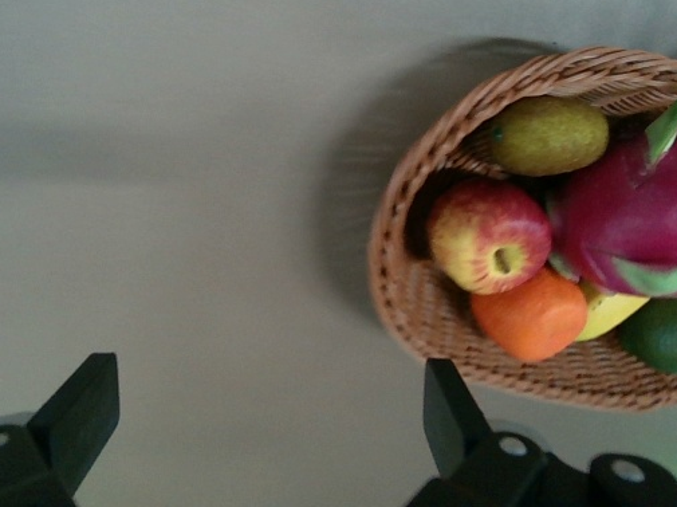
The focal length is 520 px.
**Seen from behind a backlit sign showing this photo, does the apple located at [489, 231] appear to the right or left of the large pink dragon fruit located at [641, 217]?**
Right.

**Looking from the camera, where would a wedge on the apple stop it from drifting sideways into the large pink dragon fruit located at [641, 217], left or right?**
Right.

